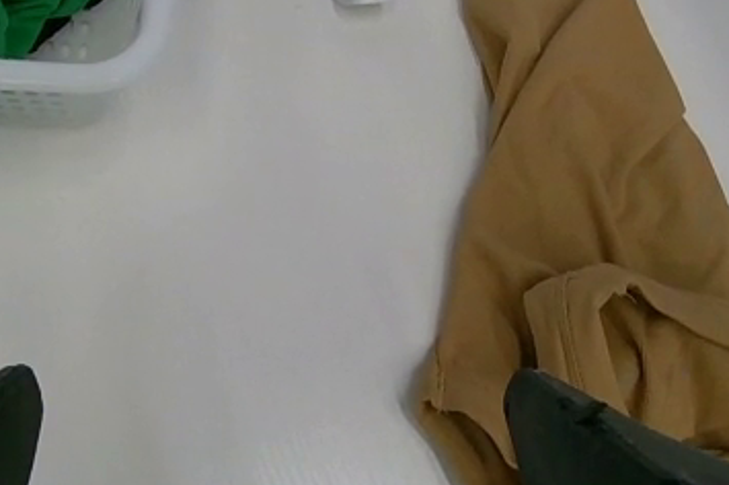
The forward offset of the tan cloth at x=608, y=272 from the gripper's fingertips along the tool axis is 17.9 cm.
Relative to the end effector, the tan cloth at x=608, y=272 falls on the right.
